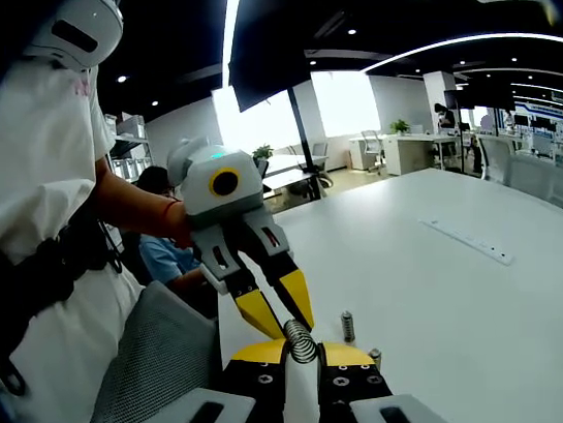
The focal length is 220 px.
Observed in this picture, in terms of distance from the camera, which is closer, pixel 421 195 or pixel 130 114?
pixel 421 195

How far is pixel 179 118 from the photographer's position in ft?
12.84

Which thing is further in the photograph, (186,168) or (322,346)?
(186,168)

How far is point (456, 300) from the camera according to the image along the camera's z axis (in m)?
0.26

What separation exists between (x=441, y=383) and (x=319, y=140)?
15.914ft

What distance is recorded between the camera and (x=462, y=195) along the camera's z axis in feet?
2.02

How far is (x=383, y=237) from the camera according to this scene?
0.51 metres

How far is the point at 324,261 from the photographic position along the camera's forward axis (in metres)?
0.48

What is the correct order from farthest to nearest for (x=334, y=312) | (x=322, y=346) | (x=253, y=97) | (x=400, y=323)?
(x=253, y=97)
(x=334, y=312)
(x=400, y=323)
(x=322, y=346)

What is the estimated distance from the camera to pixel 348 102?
4455 millimetres

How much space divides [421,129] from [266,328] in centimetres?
518.5

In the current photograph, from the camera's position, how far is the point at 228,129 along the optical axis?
13.591 feet

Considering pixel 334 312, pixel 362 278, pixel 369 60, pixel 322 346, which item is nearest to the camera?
pixel 322 346

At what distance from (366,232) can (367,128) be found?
494.3 cm

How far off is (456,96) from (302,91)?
3.08 m

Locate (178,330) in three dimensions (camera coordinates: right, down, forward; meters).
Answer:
(-0.173, 0.187, 0.291)

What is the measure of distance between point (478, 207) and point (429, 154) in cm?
385.3

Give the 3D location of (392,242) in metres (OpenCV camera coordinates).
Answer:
(0.267, 0.070, 0.480)

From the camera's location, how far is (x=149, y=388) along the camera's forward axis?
16.9 cm

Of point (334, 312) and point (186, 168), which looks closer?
point (186, 168)

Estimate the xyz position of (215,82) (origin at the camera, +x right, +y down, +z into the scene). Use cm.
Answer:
(-137.2, -267.4, 380.1)

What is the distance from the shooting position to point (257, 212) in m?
0.22

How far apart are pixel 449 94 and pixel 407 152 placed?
141.3 cm
